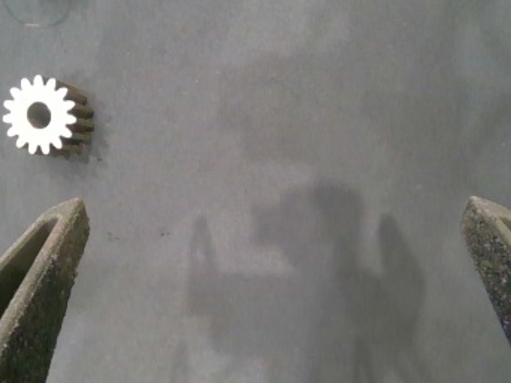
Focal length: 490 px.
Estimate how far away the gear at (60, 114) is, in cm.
25.6
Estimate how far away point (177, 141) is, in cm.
27.5
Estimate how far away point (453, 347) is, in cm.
26.5
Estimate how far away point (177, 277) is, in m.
0.28
